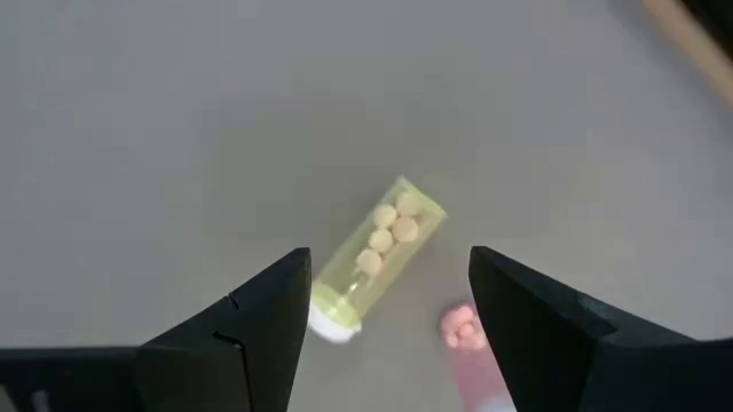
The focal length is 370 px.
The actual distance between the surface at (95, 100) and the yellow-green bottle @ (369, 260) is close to twelve centimetres.
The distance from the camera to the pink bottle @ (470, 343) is sixteen centimetres.
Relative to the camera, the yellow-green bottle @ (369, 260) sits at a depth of fourteen centimetres.
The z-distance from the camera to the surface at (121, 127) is fourteen centimetres.
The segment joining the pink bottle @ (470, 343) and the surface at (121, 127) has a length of seventeen centimetres.
